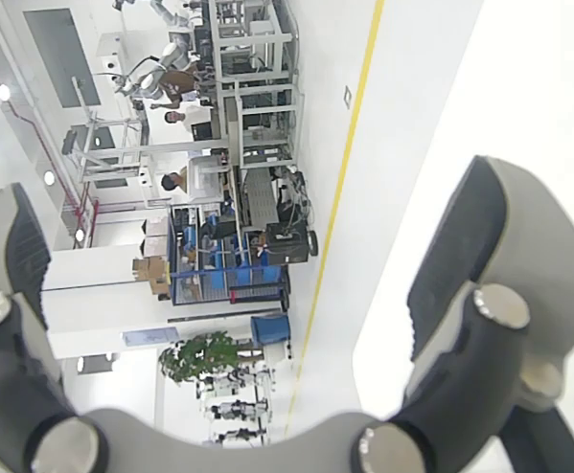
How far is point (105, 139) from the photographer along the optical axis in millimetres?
5395

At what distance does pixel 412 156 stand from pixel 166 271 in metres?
4.521

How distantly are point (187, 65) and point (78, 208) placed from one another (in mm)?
4470

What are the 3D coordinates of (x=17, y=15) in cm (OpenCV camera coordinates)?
(-419.7, -342.1, 564.4)

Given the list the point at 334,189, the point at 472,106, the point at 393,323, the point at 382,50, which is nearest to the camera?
the point at 472,106

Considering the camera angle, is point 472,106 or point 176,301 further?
point 176,301

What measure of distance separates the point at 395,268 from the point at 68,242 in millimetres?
7930

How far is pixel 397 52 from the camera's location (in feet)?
6.634

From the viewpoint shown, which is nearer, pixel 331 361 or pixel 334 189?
pixel 334 189

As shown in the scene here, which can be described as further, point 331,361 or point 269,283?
point 269,283

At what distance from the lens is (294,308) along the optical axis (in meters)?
5.897

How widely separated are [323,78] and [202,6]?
77.64 inches

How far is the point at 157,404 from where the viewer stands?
7693 mm

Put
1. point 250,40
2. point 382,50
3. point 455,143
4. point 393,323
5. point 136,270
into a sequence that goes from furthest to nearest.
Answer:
point 136,270 → point 250,40 → point 382,50 → point 393,323 → point 455,143

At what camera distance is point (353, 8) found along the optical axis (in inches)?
96.72

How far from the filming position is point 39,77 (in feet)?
20.414

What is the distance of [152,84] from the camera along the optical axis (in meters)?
3.728

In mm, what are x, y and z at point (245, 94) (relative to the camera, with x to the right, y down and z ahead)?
(-437, -1494, 4228)

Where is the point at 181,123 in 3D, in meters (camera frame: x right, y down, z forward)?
(-1.347, -1.460, 5.139)

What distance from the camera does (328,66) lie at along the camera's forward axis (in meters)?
3.073

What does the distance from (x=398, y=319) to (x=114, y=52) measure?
6.718 m

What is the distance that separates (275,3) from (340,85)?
6.592 ft

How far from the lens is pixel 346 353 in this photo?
3.672 m
